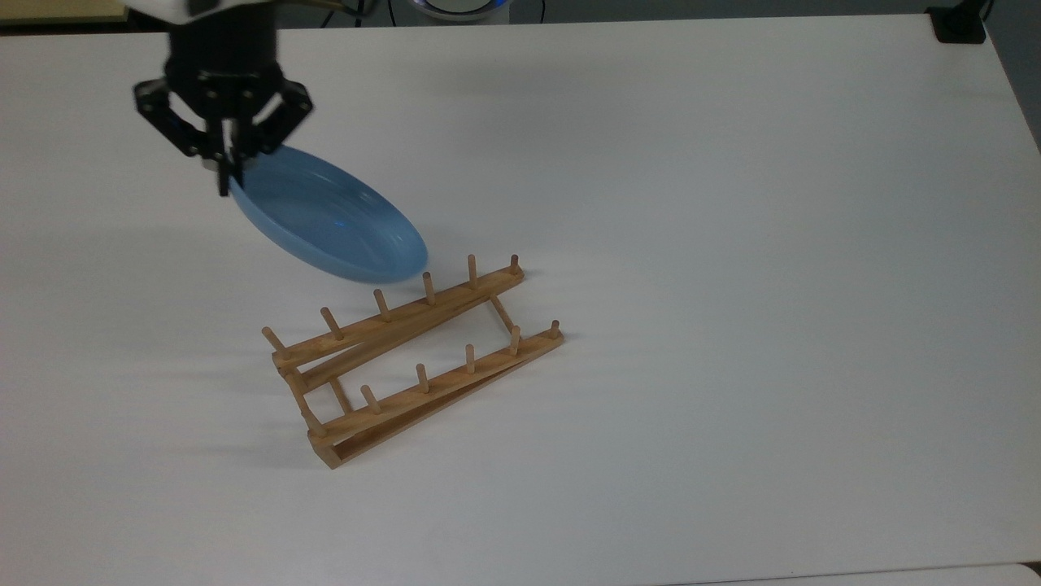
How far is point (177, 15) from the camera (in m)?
0.427
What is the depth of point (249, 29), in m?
0.492
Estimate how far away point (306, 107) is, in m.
0.575
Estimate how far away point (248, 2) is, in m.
0.487
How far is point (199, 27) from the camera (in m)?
0.480
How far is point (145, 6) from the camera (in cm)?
42.1
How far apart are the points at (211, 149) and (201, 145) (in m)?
0.008
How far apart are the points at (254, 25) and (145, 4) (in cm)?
8.4
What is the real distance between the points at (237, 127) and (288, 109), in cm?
4.1
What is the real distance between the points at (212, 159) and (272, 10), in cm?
13.8
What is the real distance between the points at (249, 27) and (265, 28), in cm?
1.5
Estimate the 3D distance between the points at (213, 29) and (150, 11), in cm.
6.2
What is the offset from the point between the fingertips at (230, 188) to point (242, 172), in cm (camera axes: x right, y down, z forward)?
1.8, -1.0, -1.9
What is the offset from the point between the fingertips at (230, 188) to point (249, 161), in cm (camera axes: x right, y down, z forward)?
2.3, -1.9, -1.9
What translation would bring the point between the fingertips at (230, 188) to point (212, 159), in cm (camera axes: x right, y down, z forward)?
0.1, -1.7, -3.9
